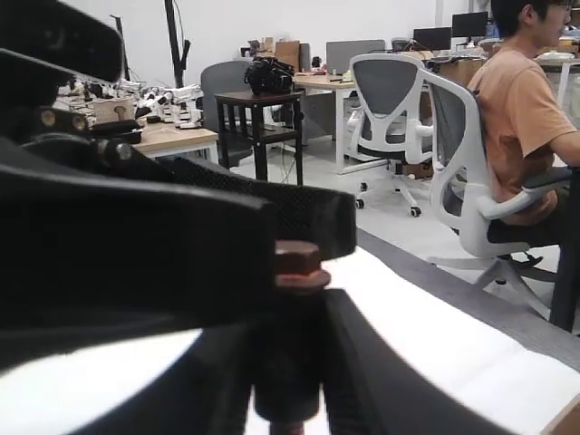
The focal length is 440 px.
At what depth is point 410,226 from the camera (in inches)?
105.51

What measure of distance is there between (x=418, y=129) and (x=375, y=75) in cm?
41.2

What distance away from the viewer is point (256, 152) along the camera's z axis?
86.54 inches

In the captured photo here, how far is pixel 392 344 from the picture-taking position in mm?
533

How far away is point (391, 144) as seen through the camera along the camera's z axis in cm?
279.9

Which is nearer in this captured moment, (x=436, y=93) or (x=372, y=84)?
(x=436, y=93)

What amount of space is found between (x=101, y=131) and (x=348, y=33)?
174.93 inches

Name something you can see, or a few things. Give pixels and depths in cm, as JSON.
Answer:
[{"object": "sleeve", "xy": [285, 375], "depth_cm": 10.9}]

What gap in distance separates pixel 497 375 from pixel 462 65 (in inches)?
121.60

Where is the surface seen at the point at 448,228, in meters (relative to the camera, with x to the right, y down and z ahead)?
(0.927, 0.183, 2.623)

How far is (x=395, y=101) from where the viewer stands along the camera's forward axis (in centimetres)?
266.4

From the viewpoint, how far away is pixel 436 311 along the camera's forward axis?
592mm

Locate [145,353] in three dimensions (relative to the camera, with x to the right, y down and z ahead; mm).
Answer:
(-175, 189, 543)

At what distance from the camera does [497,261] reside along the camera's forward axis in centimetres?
185.5

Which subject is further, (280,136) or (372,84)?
(372,84)

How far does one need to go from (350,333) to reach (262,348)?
28 millimetres

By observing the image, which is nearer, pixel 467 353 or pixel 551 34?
pixel 467 353

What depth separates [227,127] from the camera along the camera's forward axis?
7.746ft
